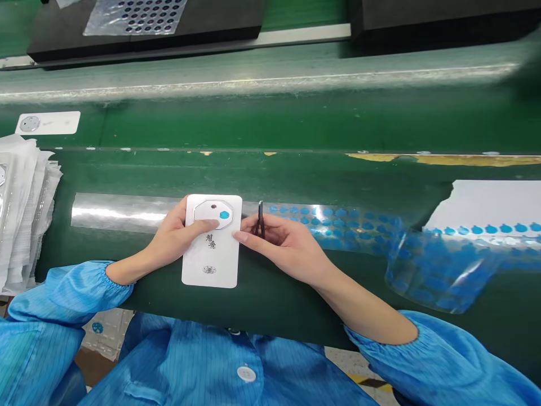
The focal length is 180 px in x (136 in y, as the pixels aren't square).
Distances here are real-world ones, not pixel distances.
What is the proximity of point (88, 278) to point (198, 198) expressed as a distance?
224 mm

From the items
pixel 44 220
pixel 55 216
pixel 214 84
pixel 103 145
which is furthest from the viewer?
pixel 214 84

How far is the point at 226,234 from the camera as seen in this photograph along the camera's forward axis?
25.5 cm

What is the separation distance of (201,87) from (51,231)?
493 mm

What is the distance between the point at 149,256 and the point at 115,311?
71.3cm

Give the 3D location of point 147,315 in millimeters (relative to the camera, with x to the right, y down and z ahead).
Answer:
(-220, 311, 299)

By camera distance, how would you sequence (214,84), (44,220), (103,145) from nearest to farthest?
1. (44,220)
2. (103,145)
3. (214,84)

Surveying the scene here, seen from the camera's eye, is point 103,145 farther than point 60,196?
Yes

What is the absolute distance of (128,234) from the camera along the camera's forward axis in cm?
25.6

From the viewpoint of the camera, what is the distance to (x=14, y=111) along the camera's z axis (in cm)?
19.4

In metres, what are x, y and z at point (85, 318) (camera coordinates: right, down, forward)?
(-0.258, 0.248, 0.181)

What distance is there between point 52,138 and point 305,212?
0.539 m

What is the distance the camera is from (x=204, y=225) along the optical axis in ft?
0.702

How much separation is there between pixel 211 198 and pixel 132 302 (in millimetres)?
276

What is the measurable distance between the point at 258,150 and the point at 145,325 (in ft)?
1.588

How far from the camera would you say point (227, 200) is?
0.254 meters

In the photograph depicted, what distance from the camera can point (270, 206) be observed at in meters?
0.350

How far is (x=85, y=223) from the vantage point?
0.225 meters

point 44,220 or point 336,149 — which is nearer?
point 44,220

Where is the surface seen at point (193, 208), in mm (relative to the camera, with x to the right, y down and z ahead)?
(-92, 9, 234)

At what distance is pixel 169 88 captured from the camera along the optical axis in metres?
0.334

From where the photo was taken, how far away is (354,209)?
14.70 inches
